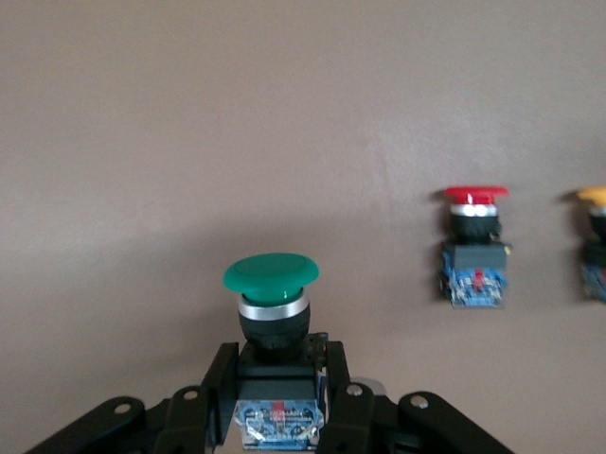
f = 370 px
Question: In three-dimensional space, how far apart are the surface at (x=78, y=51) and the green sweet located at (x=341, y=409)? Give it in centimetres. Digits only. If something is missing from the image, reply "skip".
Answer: skip

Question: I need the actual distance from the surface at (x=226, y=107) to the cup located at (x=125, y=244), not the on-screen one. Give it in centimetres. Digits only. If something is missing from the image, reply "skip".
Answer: skip

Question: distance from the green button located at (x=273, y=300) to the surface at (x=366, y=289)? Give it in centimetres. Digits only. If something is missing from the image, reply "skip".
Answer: 13.9

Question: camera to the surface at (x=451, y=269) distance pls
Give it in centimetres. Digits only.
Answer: 23.6

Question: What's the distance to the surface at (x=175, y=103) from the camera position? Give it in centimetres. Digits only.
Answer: 26.5

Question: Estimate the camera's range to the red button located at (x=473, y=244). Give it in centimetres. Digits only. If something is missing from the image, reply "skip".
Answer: 23.5

